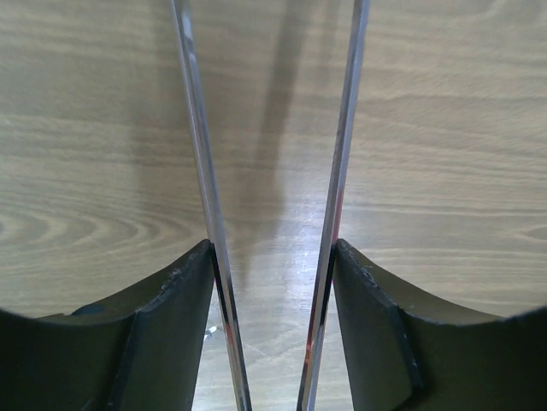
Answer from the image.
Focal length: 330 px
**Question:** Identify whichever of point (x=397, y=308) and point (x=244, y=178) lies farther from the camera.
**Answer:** Point (x=244, y=178)

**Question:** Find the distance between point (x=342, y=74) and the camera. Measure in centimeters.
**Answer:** 18.6 centimetres

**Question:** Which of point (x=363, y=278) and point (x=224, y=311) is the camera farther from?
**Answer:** Point (x=224, y=311)

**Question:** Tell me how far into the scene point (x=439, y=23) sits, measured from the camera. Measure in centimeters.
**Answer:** 19.0 centimetres

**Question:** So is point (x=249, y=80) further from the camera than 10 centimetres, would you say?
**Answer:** Yep

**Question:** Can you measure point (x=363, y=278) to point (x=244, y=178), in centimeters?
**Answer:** 10.7 centimetres

